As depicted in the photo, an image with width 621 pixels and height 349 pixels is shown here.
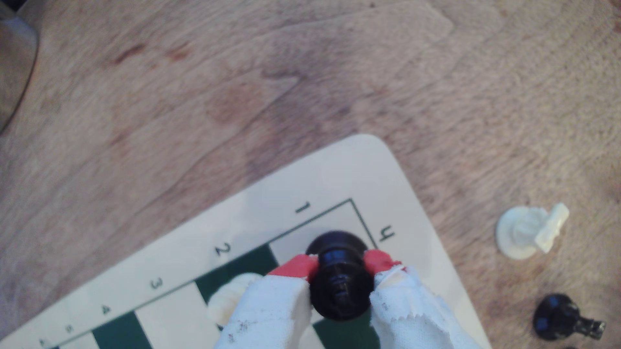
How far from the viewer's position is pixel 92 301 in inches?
6.39

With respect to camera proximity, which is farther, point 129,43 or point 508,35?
point 129,43

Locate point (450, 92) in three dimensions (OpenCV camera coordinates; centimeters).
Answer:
(5.5, -4.0, 16.5)

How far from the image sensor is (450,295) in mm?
148

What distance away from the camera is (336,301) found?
0.116 meters

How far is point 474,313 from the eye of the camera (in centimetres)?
14.6

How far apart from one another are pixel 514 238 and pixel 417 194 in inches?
1.77

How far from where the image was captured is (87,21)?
200 mm

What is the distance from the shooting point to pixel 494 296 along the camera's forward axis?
0.482 ft

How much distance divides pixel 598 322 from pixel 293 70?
0.561 feet

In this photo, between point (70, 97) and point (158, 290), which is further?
point (70, 97)

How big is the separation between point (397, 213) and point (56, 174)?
18.7 cm

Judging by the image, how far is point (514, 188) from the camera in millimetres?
154

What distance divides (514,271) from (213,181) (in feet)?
0.443

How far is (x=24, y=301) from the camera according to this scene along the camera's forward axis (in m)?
0.167

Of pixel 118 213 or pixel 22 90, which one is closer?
pixel 118 213

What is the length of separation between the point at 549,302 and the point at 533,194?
1.93 inches

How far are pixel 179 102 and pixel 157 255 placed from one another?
7.3cm

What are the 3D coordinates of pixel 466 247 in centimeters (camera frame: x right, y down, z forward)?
(5.7, 2.7, 15.2)

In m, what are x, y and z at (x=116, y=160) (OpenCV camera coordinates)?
(-0.105, -0.011, 0.175)

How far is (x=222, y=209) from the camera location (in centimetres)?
16.5
